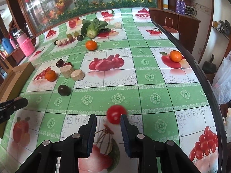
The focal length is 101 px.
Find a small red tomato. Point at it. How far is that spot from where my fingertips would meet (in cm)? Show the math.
Where the fingertips would meet: at (108, 118), depth ≈ 12.9 cm
Small red tomato: at (116, 114), depth ≈ 13.6 cm
Ahead = object depth − fingertip depth = 13.6 − 12.9 = 0.7 cm
Right of the fingertips ≈ 1.2 cm
Down from the fingertips ≈ -0.4 cm
Total distance = √(ahead² + right² + down²) = √(0.7² + 1.2² + (-0.4)²) = 1.4 cm
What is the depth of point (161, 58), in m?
0.223
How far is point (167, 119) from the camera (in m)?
0.135
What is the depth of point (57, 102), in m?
0.197
